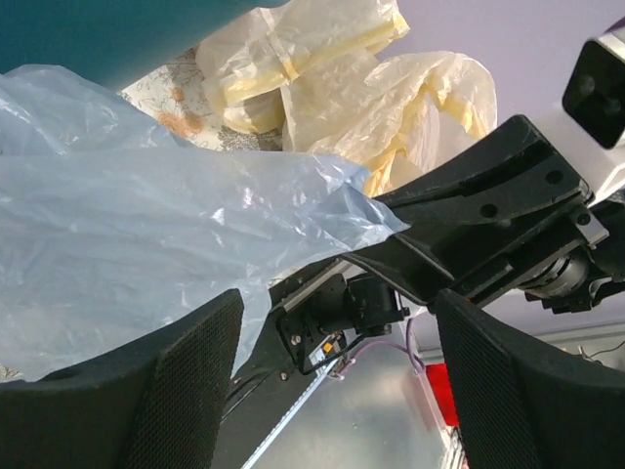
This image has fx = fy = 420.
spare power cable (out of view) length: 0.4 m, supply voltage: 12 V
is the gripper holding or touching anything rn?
It's not clear, but a translucent bluish plastic bag is right by the jaws and may be touching one.
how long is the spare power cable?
The spare power cable is 0.4 m long.
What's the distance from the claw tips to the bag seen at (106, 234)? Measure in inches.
approx. 3.8 in
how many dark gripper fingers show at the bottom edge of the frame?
Two dark gripper fingers show at the bottom edge.
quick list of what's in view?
plastic bags, black robot arm parts, black gripper jaws, teal object, red object, grey surface
